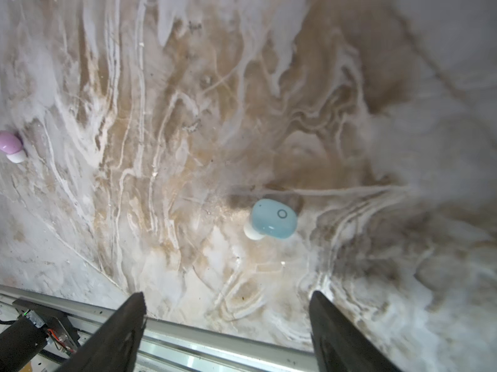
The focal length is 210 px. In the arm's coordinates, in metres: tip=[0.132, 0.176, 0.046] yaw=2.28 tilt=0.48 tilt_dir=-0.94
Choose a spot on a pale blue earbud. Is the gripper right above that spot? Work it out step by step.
Pale blue earbud: pixel (272, 220)
Where the gripper would land: (252, 252)
Offset right in the image: about 0.012 m
Offset up in the image: about 0.033 m
Image right, in the arm's axes = (cos(yaw), sin(yaw)) = (cos(2.28), sin(2.28)) = (-0.651, 0.759)
Image up, in the arm's axes = (-sin(yaw), cos(yaw)) = (-0.759, -0.651)
Move = offset right * image right + offset up * image up = 0.012 * (-0.651, 0.759) + 0.033 * (-0.759, -0.651) = (-0.033, -0.012) m
New position = tip + move = (0.132, 0.176) + (-0.033, -0.012) = (0.099, 0.164) m
Length of the move = sqrt((-0.033)^2 + (-0.012)^2) = 0.035 m
Lined up (within 0.02 m)? 0.035 >= 0.02, so no
